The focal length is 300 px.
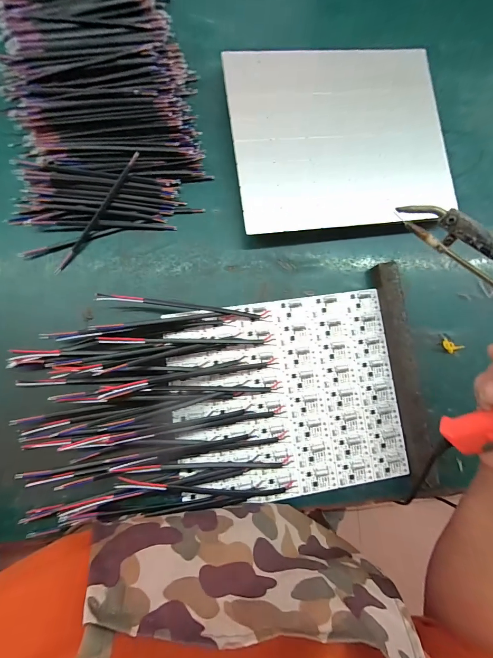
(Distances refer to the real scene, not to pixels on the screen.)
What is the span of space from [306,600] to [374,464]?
0.525 feet

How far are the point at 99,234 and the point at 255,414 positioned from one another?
0.249 metres

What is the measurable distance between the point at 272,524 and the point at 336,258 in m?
0.276

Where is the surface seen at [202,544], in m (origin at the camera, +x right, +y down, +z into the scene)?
(-0.031, 0.153, 0.212)

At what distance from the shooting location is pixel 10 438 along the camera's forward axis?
28.4cm

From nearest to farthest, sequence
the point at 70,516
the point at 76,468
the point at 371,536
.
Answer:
the point at 70,516, the point at 76,468, the point at 371,536

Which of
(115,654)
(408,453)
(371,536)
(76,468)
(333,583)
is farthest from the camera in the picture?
(371,536)

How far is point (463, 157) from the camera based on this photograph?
1.224 ft

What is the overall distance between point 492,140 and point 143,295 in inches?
18.99

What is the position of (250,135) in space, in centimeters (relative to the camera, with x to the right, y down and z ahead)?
(0.4, -20.6, 31.7)

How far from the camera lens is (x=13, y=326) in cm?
29.5

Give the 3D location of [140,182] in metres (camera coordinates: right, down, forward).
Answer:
(-0.112, -0.154, 0.312)

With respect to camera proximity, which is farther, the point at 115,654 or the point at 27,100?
the point at 27,100

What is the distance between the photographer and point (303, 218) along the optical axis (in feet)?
1.021

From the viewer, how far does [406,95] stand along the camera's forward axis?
34.5cm

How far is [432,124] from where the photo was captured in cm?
34.4

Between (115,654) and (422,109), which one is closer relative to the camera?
(115,654)

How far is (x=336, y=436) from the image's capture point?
0.316m

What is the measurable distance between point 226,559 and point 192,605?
0.041 metres

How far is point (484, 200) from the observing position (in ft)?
1.207

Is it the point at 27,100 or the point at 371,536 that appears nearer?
the point at 27,100

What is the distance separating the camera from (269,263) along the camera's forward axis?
0.329 meters

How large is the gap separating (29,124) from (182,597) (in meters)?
0.408
